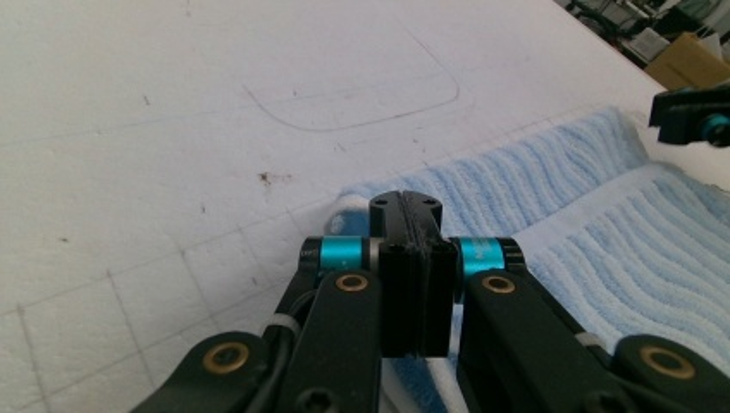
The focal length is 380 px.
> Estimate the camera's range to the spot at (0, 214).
10.6cm
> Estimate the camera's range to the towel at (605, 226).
21.3cm
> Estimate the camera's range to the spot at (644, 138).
32.0cm
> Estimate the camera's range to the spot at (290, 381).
5.0cm
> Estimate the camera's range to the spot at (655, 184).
26.8cm
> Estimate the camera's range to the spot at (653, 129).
34.1cm
